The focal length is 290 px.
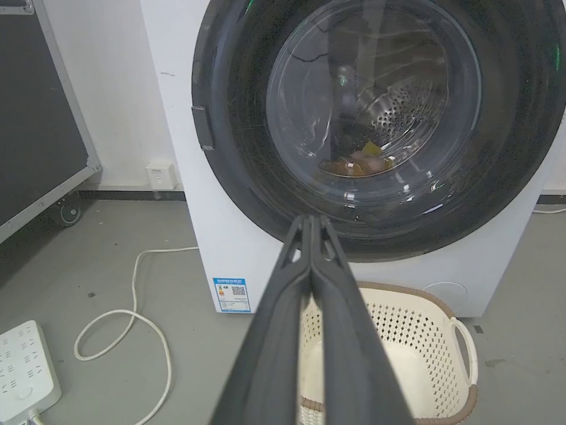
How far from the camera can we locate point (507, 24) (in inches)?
11.75

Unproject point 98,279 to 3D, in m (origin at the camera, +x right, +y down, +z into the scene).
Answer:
(-0.526, 0.193, 0.879)

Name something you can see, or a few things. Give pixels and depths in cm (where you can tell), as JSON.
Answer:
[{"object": "washing machine", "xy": [217, 247], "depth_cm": 58.3}, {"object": "cream perforated basket", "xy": [464, 353]}, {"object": "black wheeled case", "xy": [4, 129], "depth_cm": 81.8}]

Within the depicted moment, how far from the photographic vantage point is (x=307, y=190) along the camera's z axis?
494 mm

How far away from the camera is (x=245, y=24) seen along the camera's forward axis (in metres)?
0.353

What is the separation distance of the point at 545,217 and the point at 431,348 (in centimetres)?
80.7

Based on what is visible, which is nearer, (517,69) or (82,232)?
(517,69)

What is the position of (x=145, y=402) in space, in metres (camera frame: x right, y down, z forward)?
(-0.262, 0.363, 0.573)

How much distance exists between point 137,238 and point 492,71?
3.508 feet

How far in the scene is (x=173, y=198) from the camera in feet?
4.023

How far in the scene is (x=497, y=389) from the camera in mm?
511

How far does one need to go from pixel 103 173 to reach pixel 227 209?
929 mm

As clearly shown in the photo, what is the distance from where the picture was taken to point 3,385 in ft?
1.964

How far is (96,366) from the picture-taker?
65.0cm

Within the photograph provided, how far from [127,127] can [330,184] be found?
90.5cm

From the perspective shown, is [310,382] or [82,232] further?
[82,232]

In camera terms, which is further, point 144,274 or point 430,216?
point 144,274

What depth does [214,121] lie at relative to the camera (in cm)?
41.7
